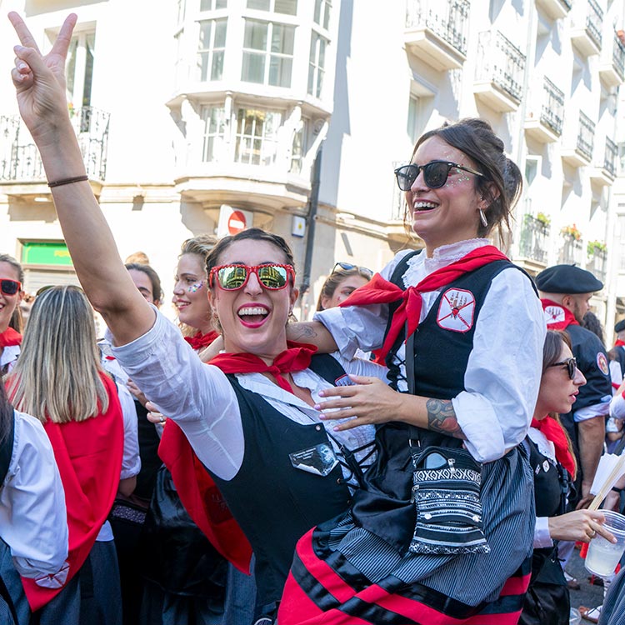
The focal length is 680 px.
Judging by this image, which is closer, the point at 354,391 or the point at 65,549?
the point at 354,391

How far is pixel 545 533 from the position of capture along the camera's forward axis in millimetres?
2443

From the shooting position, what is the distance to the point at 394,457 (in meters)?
1.92

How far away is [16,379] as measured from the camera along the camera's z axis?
118 inches

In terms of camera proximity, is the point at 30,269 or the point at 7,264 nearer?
the point at 7,264

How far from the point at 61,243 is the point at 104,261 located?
42.1 ft

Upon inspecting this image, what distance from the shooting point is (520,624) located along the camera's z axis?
8.18ft

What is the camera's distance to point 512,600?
1.91 meters

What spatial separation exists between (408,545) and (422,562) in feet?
0.17

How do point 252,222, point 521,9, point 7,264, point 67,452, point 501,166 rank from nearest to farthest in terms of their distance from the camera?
point 501,166, point 67,452, point 7,264, point 252,222, point 521,9

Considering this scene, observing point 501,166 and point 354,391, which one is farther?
point 501,166

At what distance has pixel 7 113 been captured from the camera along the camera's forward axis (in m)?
14.2

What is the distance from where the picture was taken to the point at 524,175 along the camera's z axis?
757 inches

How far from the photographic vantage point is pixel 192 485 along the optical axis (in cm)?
215

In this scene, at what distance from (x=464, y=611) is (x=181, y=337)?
998 mm

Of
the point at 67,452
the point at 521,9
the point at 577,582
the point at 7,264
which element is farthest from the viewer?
the point at 521,9

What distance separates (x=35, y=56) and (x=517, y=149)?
18.5 metres

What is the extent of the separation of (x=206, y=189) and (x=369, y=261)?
4118 millimetres

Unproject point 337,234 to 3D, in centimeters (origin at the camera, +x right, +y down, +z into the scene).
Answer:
(51, -155, 1348)

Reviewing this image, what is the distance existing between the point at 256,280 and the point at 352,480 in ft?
2.27

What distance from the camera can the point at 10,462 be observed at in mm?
2234

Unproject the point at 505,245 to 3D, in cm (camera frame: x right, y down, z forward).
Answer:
(67, -23, 236)

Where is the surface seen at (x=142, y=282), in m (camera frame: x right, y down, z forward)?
(-1.10, -0.20, 4.37)
